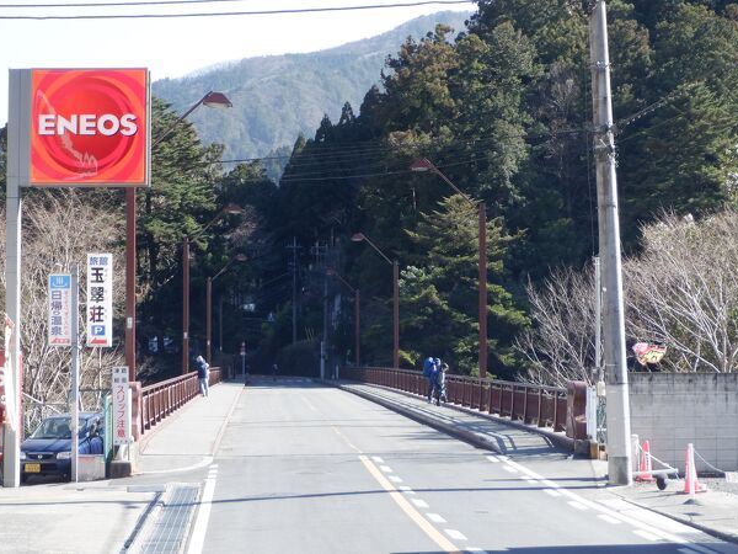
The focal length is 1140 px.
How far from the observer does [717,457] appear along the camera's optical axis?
23062mm

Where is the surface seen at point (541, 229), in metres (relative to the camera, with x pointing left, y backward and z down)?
(-10.24, -67.27, -2.81)

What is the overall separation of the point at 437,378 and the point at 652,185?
24.5 metres

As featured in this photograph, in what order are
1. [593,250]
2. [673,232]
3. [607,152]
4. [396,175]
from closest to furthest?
1. [607,152]
2. [673,232]
3. [593,250]
4. [396,175]

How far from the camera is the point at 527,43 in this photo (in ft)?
249

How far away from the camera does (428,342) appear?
2729 inches

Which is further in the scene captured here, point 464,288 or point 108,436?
point 464,288

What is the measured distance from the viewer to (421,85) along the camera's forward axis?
7745 centimetres

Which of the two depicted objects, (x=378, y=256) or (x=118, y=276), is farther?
(x=378, y=256)

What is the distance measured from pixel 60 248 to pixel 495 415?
22.4 metres

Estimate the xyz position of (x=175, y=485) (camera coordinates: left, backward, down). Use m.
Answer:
(3.20, -18.74, 3.44)

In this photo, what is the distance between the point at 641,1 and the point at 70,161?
6354 centimetres

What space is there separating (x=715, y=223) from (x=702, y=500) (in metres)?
29.2

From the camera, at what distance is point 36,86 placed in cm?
2139

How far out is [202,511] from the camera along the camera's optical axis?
1587 centimetres

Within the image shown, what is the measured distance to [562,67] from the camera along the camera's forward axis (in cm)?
7334

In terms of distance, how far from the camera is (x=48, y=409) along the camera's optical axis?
3979 centimetres

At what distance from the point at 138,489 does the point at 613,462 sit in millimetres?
7742

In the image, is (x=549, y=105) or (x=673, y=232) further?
(x=549, y=105)

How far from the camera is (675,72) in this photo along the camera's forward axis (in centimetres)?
6485

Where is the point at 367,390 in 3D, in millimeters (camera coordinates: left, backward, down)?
(97, -59937, 6008)

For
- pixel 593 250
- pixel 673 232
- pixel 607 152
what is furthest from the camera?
pixel 593 250

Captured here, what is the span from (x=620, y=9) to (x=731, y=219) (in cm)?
3357
